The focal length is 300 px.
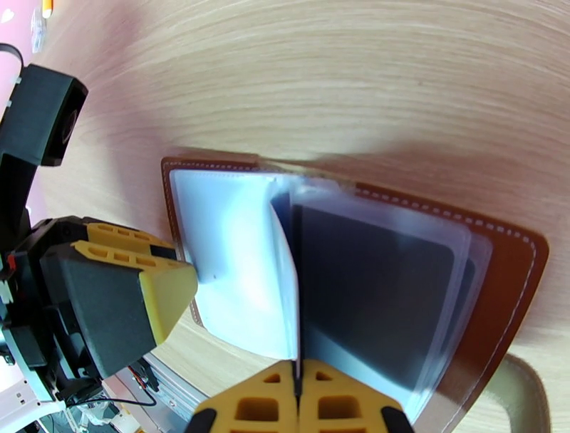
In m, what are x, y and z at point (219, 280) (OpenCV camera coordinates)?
(-0.037, 0.027, 0.142)

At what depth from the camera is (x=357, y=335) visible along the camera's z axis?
0.111 meters

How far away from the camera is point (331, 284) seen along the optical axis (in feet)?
0.358

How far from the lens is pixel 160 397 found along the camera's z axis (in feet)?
1.223

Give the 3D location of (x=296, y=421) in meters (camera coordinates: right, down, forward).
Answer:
(0.001, 0.046, 0.059)

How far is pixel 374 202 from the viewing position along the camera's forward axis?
0.092m

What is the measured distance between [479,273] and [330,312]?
0.059m

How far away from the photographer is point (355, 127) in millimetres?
88

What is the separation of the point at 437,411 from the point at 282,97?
14.8cm

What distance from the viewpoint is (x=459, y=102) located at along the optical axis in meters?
0.068

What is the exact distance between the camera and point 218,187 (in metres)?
0.122

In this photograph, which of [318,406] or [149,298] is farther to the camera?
[149,298]

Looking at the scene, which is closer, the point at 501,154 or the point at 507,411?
the point at 501,154

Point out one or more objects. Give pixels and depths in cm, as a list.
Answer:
- card holder (499, 242): 7.5 cm

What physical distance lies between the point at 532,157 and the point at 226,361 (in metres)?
0.206

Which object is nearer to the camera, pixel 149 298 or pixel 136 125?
pixel 149 298

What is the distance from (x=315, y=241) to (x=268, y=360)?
0.093 metres

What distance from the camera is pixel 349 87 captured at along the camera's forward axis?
0.084 meters
